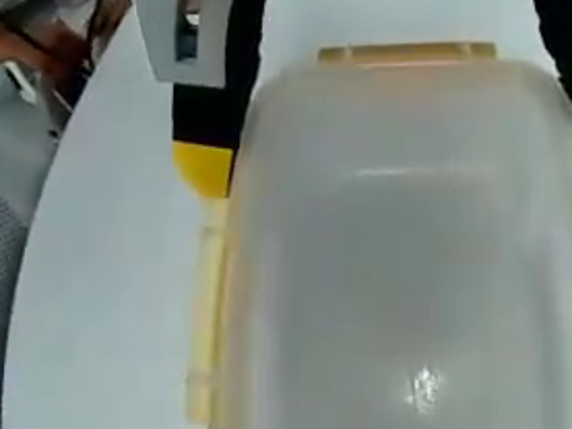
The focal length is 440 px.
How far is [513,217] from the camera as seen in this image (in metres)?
0.150

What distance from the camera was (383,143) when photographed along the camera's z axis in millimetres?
174

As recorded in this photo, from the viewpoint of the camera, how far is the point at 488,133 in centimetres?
16.4

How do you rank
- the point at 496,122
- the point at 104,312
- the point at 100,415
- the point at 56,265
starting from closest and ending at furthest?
the point at 496,122
the point at 100,415
the point at 104,312
the point at 56,265

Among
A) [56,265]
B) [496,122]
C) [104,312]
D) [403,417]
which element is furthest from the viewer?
[56,265]

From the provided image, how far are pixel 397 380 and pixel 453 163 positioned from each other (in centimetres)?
8.7

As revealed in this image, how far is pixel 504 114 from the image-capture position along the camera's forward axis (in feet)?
0.543

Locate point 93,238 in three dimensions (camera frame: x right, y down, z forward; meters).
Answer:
(-0.113, 0.010, 0.238)

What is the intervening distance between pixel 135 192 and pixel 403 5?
206 millimetres

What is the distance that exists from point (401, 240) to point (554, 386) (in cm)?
8.1

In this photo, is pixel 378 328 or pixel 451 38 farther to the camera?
pixel 451 38

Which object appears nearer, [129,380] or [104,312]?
[129,380]

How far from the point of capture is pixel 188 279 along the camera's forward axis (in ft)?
0.672

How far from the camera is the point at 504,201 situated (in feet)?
0.502

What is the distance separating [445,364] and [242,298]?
0.260 feet

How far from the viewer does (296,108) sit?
0.184 meters

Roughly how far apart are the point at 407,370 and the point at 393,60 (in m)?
0.129

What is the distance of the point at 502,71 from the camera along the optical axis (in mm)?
169

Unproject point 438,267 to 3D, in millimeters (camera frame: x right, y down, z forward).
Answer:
(57, 20, 156)

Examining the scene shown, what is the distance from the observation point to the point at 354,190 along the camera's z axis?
171mm

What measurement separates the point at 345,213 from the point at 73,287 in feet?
0.533

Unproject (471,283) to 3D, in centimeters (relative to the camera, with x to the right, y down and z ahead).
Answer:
(6.8, 2.5, 14.9)

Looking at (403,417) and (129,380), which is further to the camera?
(129,380)
